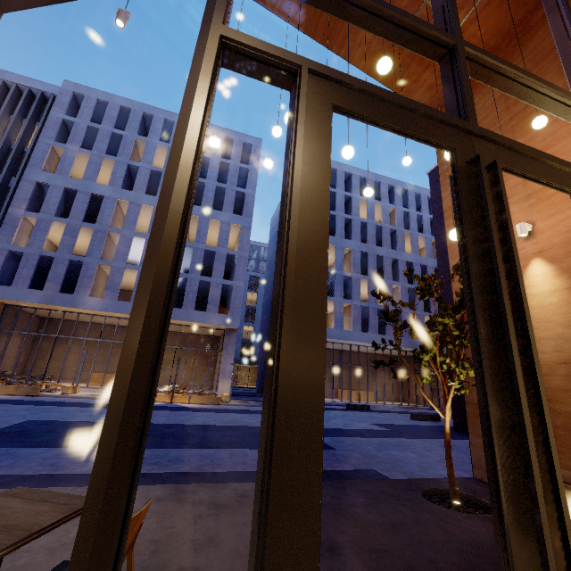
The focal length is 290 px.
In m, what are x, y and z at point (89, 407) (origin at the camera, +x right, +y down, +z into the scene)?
(-9.67, 6.01, 14.09)

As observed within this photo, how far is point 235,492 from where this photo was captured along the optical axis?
4168mm

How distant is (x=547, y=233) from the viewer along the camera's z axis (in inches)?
207

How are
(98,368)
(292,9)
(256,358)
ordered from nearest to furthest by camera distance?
(292,9) → (98,368) → (256,358)

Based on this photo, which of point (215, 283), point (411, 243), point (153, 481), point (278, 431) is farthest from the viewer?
point (411, 243)

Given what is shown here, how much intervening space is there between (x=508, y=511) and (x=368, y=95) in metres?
2.60

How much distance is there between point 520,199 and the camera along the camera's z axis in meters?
5.81

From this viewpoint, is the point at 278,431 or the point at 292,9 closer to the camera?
the point at 278,431

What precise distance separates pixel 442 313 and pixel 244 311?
47927 mm

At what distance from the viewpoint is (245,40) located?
175 centimetres

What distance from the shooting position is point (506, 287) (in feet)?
5.72

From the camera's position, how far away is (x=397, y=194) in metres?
35.7

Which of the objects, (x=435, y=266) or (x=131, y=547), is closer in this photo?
(x=131, y=547)

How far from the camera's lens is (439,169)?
814 cm

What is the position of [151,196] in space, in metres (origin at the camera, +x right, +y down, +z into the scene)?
(-12.26, -8.10, 26.06)

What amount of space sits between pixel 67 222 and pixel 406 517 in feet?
94.4

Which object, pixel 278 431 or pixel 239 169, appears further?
pixel 239 169

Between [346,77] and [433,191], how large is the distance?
21.1m

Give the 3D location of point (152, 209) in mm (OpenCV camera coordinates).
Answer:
(-12351, -7064, 26438)

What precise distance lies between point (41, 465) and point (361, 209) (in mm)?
35796

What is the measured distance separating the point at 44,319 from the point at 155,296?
115 ft

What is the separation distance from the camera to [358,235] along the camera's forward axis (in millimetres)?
31984

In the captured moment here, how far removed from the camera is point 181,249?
51.6 inches
